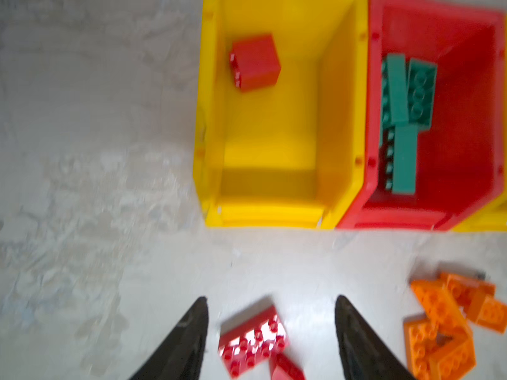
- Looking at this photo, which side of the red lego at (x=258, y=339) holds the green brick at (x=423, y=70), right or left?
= right
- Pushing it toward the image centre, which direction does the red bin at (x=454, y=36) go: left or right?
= left
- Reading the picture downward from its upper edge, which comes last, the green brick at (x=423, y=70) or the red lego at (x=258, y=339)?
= the red lego
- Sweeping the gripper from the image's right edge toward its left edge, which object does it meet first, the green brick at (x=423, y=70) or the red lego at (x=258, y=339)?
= the green brick
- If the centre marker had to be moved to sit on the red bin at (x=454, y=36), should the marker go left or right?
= right
